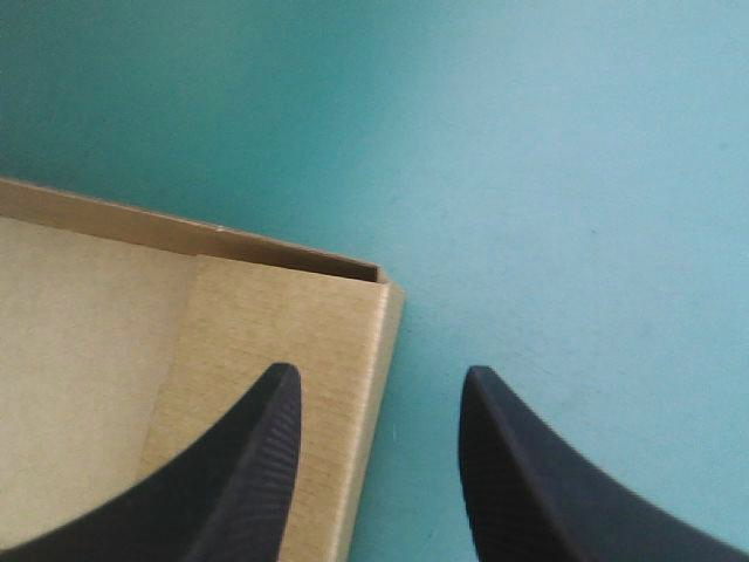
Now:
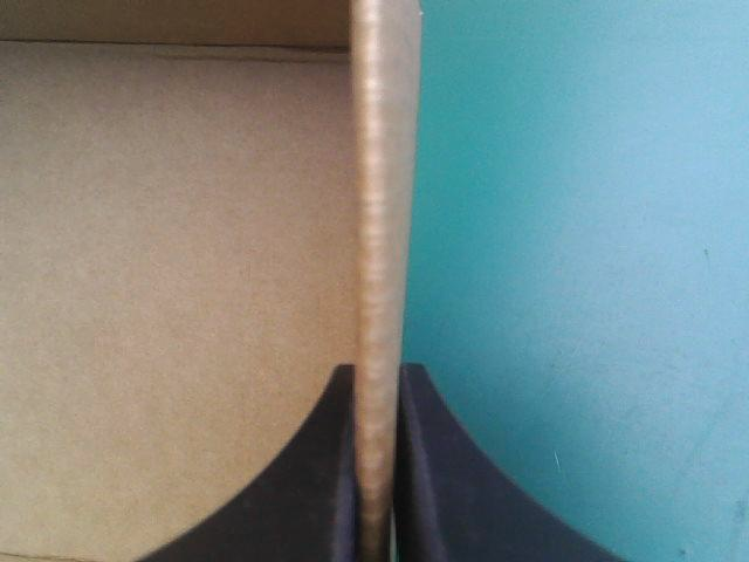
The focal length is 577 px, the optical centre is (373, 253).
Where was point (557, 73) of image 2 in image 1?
out of view
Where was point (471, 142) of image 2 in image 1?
[345, 28]
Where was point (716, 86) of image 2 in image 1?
[630, 28]
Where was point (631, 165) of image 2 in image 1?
[524, 105]
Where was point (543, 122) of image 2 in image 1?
[436, 24]
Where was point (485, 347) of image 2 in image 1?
hidden
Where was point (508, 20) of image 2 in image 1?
out of view
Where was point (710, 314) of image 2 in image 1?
[570, 292]
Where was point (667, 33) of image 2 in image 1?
out of view
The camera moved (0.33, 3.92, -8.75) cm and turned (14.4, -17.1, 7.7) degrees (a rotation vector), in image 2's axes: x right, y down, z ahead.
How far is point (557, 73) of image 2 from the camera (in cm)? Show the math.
Match in image 1: out of view, so can't triangulate
Depth ≈ 46.4 cm
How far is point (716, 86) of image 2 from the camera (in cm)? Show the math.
Match in image 1: (630, 28)
Lens distortion: small
Corrected for the turn = (630, 28) rotated by (-14.4, 17.1, -7.7) degrees = (814, 110)
Parallax in x = 814 − 716 = 98 px
Pixels from centre = 814 − 373 = 441 px
Depth = (focal length × move right − pixels from centre × move ahead) ÷ parallax = (577 × 0.33 − 441 × (-8.75)) ÷ 98 = (190.41 − (-3858.75)) ÷ 98 = 4049.16 ÷ 98 = 41.3 cm
